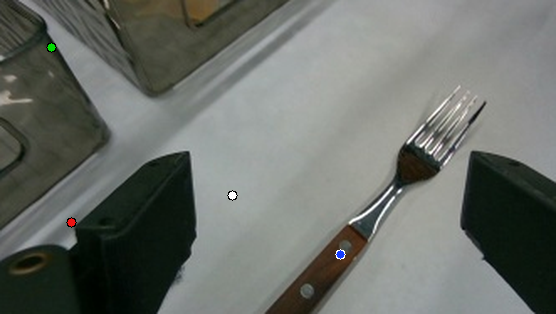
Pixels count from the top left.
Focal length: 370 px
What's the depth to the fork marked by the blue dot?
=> ~0.168 m
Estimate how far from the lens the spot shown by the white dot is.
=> ~0.191 m
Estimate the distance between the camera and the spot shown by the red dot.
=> ~0.183 m
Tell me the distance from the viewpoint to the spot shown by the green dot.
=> ~0.145 m
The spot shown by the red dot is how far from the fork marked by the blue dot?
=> ~0.130 m
